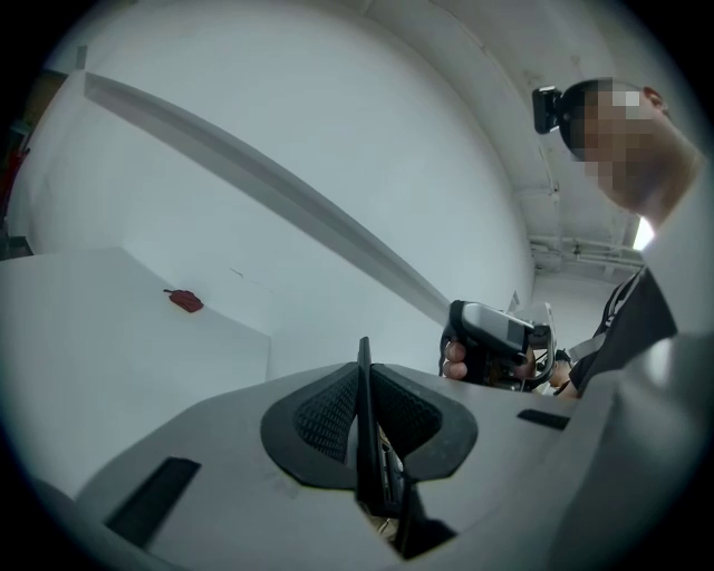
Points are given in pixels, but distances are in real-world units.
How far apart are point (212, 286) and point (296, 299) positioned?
399 millimetres

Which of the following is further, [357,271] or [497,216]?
[497,216]

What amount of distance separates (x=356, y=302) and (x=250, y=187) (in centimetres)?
74.9

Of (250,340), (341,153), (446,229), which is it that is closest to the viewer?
(341,153)

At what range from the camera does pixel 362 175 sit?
625 mm

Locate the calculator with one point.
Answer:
[367, 447]

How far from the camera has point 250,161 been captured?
551 millimetres

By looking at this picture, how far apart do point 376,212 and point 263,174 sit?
1.700 ft

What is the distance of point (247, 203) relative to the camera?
0.600 meters

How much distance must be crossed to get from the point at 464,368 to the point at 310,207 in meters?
0.776

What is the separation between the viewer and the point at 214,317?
60.9 cm

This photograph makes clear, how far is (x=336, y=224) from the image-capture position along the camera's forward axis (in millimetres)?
763

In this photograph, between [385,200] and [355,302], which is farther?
[355,302]

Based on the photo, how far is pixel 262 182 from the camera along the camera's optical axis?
1.971 ft

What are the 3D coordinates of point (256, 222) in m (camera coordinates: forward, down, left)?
(0.635, -0.267, 0.439)

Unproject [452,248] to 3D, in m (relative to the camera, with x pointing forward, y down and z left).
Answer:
(0.906, -0.214, -0.553)

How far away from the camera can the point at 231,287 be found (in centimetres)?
65.7

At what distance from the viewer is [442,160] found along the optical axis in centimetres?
75.8
